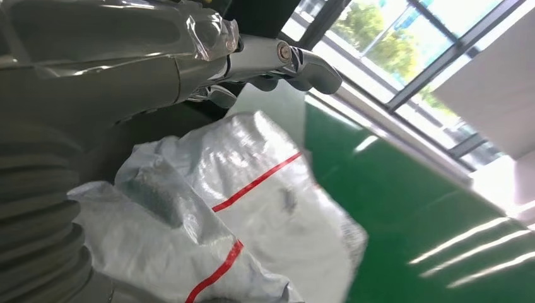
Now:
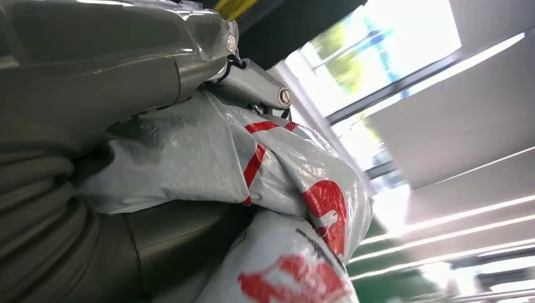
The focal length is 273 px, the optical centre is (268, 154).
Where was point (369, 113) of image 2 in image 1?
[432, 88]
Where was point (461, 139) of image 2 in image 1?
out of view
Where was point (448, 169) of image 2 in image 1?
out of view
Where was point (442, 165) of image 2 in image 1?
out of view
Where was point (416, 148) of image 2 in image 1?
[506, 109]
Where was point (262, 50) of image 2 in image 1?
[266, 4]
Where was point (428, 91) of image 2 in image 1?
[502, 39]
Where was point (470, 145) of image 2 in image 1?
out of view
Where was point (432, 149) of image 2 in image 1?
[530, 104]
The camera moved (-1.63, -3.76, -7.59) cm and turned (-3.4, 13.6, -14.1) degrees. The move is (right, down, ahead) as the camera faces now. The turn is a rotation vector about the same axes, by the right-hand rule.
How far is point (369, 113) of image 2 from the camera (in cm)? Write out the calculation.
Same point in image 1: (432, 88)
Lens distortion: small
Corrected for the turn = (432, 88) rotated by (3.4, -13.6, 14.1) degrees = (367, 110)
Parallax in y = 110 - 113 = -3 px, too small to triangulate
Depth by eye: about 308.8 cm
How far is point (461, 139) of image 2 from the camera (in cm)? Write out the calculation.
Same point in image 1: out of view, so can't triangulate
Depth by eye: about 292.8 cm
